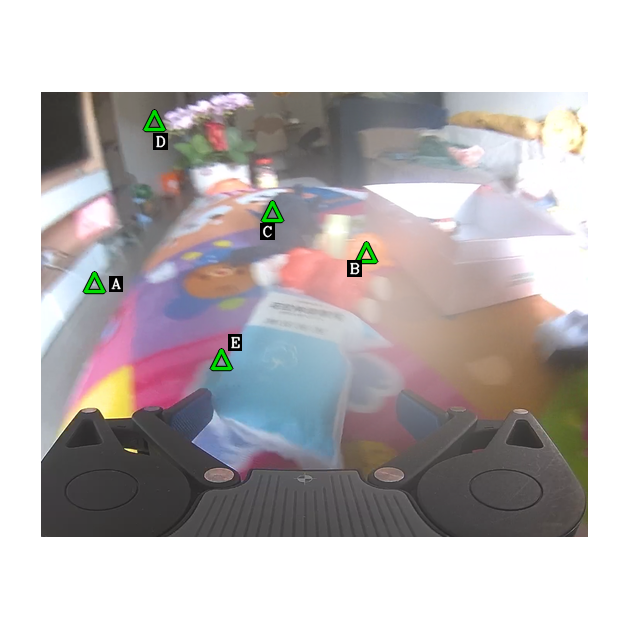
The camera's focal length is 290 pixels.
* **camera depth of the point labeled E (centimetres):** 20
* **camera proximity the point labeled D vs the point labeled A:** point labeled A
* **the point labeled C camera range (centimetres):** 32
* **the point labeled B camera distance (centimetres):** 29
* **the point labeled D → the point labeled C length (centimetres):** 434
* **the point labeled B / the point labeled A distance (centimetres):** 203
